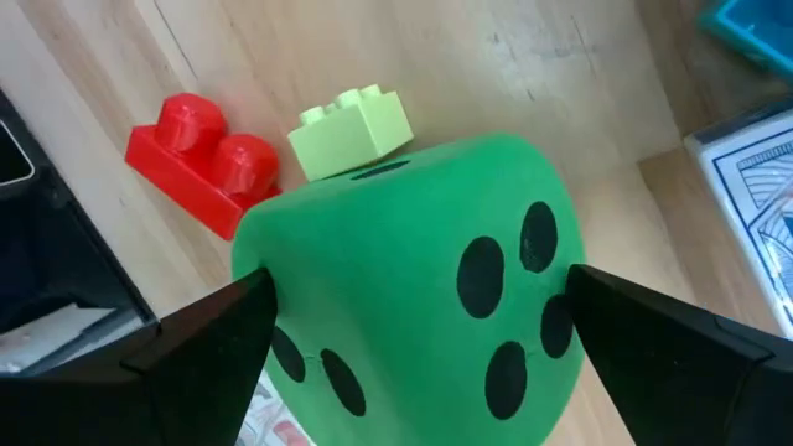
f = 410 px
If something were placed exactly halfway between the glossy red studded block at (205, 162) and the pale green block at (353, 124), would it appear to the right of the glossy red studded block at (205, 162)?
yes
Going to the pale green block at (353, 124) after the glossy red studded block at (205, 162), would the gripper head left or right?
right
